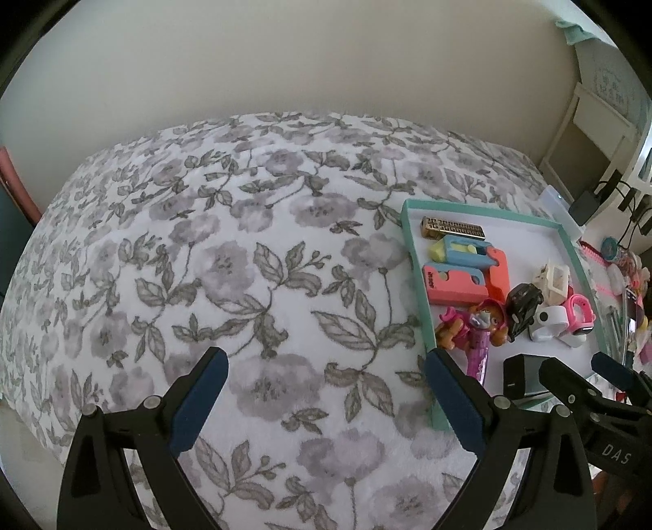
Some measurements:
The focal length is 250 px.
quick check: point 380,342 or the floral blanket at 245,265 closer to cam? Point 380,342.
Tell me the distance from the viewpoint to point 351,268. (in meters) 0.246 meters.
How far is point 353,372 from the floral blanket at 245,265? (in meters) 0.148 meters.
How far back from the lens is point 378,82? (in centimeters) 38.1 centimeters.
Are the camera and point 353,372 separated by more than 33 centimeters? No.
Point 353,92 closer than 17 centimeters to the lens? No.
